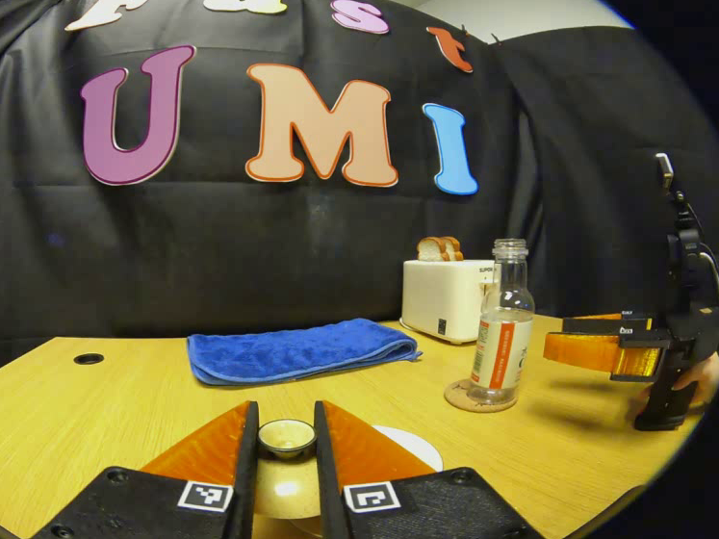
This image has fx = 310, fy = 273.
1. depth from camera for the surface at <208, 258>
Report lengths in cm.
54.0
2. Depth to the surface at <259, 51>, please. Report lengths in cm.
51.6
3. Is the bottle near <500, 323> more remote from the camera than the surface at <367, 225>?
No.
